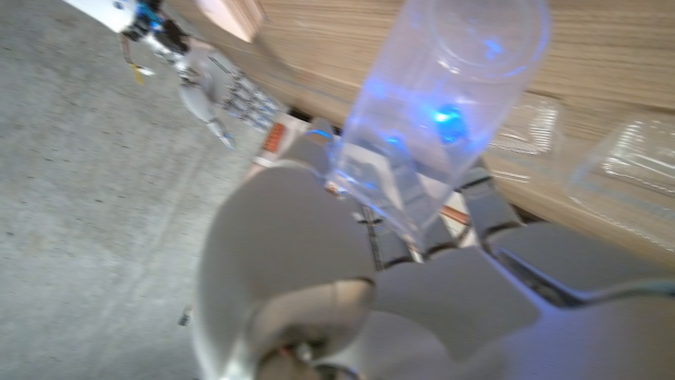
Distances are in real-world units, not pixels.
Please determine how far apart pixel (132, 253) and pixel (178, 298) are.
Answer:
Somewhere around 33.8 cm.
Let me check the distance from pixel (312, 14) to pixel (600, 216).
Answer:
I get 51.3 cm.
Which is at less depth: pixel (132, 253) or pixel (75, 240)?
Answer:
The nearer one is pixel (75, 240).
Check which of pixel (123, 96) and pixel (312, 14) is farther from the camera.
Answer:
Pixel (123, 96) is more distant.
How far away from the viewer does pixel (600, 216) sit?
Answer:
Looks like 37.7 cm.
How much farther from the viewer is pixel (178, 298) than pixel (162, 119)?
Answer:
By about 31.5 cm.
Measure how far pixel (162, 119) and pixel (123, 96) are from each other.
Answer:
roughly 10.8 cm
